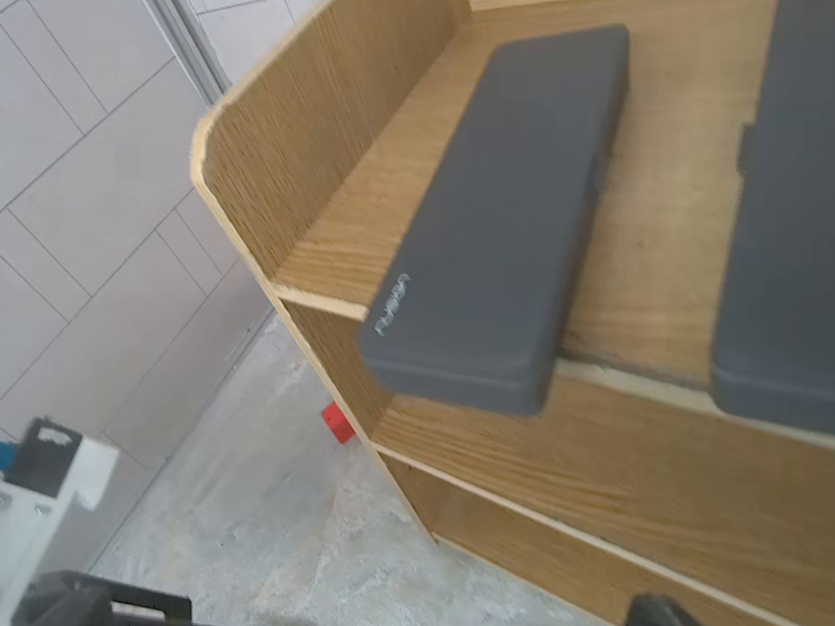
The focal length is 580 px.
width of the grey case at <455, 340>, in centimetres? Use a full sentence.
Answer: The physical width of the grey case at <455, 340> comes out to 7.0 cm.
